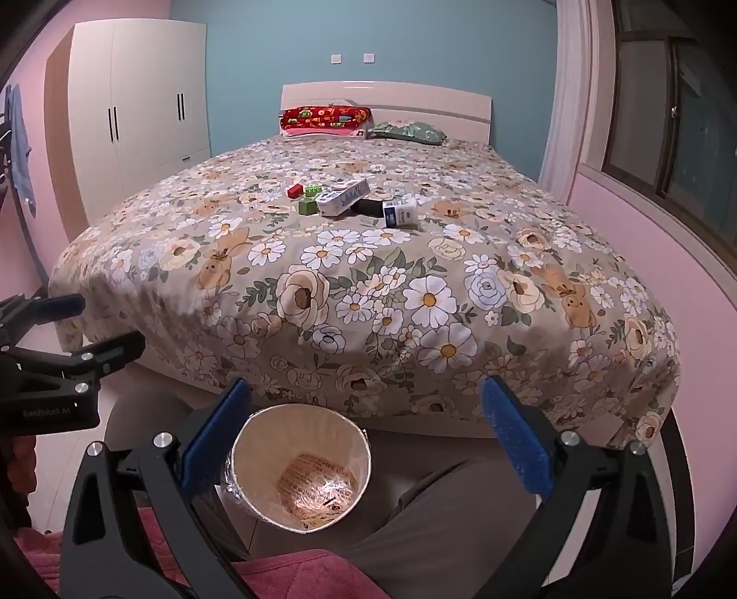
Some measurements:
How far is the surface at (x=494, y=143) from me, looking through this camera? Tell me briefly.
The surface at (x=494, y=143) is at a depth of 1.9 m.
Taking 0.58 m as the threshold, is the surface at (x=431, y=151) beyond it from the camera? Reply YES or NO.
YES
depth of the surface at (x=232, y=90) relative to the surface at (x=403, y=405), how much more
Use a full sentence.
Compared with the surface at (x=403, y=405), the surface at (x=232, y=90) is farther from the lens by 1.5 m.
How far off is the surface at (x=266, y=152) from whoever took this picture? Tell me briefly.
The depth of the surface at (x=266, y=152) is 1.4 m.
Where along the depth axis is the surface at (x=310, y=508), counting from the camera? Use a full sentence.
The surface at (x=310, y=508) has a depth from the camera of 0.6 m.
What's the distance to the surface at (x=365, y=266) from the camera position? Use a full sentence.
From the viewpoint of this photo, the surface at (x=365, y=266) is 0.4 m away.
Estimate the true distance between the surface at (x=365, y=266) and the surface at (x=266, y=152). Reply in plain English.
Straight-line distance, the surface at (x=365, y=266) to the surface at (x=266, y=152): 1.4 m.
